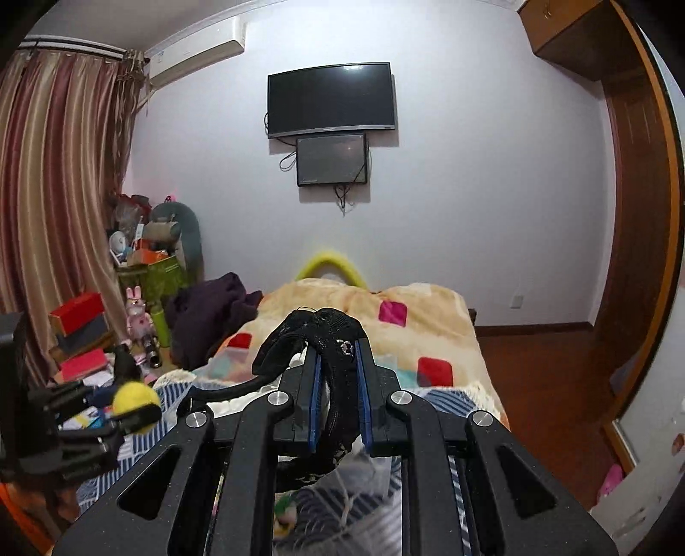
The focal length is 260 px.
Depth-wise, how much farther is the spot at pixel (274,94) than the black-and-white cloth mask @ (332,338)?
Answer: ~1.12 m
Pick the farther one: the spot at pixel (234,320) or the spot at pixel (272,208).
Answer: the spot at pixel (272,208)
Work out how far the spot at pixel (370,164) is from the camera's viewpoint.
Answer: ~1.38 m
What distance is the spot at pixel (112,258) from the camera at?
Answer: ~1.34 m
